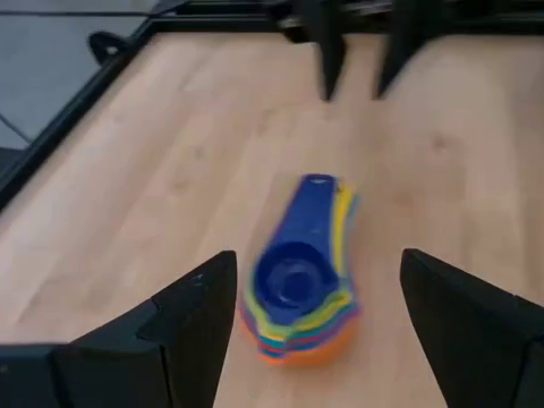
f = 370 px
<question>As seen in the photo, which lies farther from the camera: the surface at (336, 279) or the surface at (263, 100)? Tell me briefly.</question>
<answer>The surface at (263, 100), it's more distant.</answer>
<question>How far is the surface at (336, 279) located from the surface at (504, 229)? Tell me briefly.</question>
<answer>About 17.7 centimetres, straight-line.</answer>
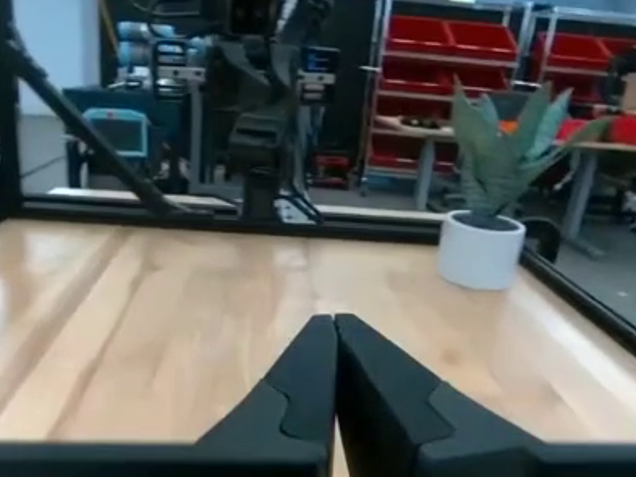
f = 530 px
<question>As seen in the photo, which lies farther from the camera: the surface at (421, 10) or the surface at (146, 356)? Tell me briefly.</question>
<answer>The surface at (421, 10), it's more distant.</answer>
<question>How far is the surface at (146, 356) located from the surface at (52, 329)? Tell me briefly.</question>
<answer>About 9.6 centimetres, straight-line.</answer>
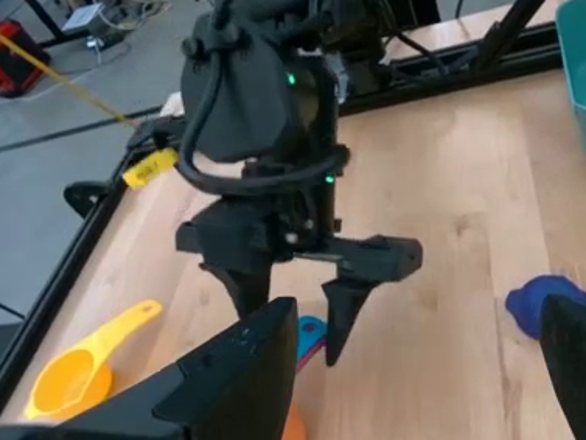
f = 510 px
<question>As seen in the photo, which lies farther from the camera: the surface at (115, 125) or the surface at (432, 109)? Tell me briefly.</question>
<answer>The surface at (115, 125), it's more distant.</answer>
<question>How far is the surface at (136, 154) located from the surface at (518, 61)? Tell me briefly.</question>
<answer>About 53.6 centimetres, straight-line.</answer>
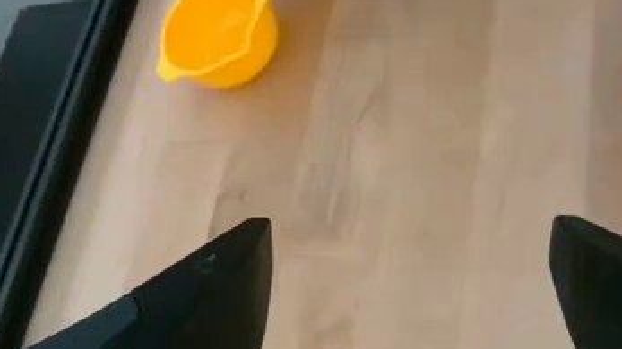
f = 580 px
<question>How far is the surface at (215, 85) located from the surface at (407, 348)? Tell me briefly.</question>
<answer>About 17.9 centimetres, straight-line.</answer>
